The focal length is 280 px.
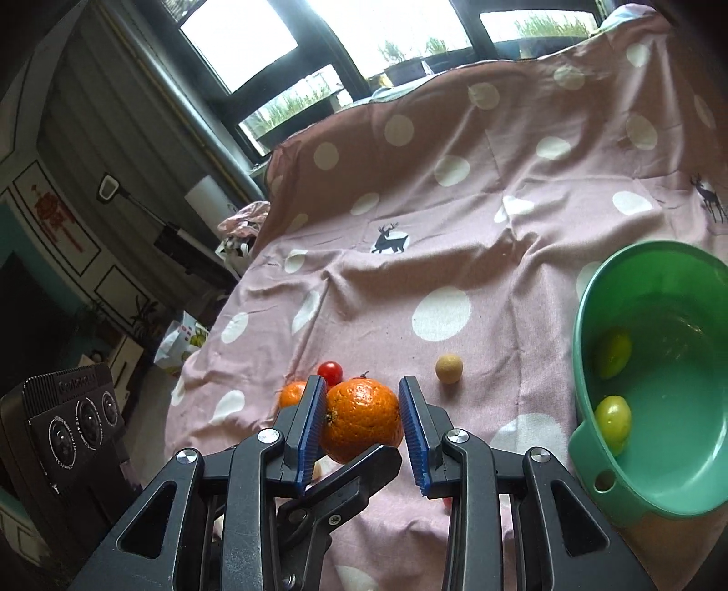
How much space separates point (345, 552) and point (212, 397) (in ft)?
1.123

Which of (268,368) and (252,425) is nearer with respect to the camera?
(252,425)

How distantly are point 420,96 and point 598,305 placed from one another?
0.544 meters

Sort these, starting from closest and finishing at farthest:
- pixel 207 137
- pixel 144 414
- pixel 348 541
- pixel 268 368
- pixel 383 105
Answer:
pixel 348 541 < pixel 268 368 < pixel 383 105 < pixel 207 137 < pixel 144 414

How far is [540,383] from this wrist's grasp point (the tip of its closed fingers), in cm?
14.4

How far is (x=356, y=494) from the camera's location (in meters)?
0.085

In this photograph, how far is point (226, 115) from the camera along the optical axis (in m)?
1.038

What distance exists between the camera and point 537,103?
0.346m

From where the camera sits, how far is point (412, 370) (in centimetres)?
27.6

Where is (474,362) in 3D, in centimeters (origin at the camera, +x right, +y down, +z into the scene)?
(10.5, 4.7, 24.5)

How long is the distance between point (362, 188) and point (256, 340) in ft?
1.301

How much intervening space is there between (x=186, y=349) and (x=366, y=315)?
922 millimetres

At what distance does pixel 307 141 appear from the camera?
23.57 inches

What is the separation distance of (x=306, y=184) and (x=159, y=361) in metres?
0.913

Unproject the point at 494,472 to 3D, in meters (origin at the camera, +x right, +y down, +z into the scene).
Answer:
(0.036, 0.044, 0.062)

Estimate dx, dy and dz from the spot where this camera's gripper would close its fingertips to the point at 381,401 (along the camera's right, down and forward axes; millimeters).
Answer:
(7, 3, -10)

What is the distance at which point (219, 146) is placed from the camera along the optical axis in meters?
0.970

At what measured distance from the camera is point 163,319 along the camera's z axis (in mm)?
1918

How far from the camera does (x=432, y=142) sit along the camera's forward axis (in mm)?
478

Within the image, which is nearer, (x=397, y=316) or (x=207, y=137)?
(x=397, y=316)

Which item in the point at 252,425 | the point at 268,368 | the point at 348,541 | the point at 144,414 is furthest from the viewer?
the point at 144,414

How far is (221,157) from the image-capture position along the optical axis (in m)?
1.008

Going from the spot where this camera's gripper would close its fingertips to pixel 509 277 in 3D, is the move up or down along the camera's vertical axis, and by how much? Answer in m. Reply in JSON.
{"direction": "up", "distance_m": 0.073}

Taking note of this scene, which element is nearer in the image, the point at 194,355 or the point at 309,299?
the point at 309,299

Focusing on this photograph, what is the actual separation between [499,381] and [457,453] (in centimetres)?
17.0

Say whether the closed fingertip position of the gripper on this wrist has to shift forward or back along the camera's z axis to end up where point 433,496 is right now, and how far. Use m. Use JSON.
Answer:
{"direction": "back", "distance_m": 0.062}

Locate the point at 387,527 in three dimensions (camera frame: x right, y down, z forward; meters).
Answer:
(0.017, 0.148, 0.151)
